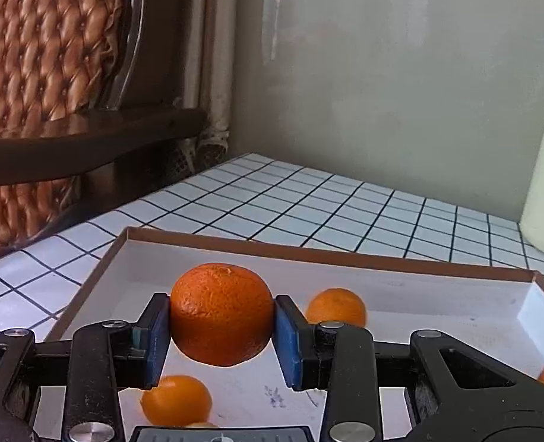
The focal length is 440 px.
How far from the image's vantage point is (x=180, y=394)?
20.1 centimetres

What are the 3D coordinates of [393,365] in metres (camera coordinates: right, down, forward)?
(0.028, 0.033, 0.096)

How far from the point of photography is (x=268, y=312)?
0.448ft

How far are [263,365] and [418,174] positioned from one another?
466 mm

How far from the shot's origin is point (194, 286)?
0.445 ft

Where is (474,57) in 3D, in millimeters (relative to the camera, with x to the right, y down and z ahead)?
(293, -225, 554)

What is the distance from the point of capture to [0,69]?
0.64 meters

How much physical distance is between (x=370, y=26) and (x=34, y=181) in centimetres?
50.4

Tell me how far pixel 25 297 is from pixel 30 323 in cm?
3.3

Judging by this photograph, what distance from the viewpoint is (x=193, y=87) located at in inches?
27.17

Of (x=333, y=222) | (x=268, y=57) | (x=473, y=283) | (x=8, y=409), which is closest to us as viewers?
(x=8, y=409)

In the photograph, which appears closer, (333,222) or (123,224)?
(123,224)

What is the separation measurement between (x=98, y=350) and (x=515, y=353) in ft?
1.02

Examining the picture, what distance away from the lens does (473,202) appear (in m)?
0.61

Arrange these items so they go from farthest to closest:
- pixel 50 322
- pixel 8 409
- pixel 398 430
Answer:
pixel 50 322
pixel 398 430
pixel 8 409

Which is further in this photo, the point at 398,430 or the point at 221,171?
the point at 221,171

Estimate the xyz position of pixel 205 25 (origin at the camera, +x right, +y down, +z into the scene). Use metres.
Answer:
(-0.102, -0.313, 0.657)

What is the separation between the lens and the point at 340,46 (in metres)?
0.63

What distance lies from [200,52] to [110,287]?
0.51 metres

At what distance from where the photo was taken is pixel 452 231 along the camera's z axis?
19.75 inches

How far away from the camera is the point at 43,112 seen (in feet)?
1.94

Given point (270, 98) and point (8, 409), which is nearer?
point (8, 409)

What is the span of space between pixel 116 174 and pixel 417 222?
1.280 feet
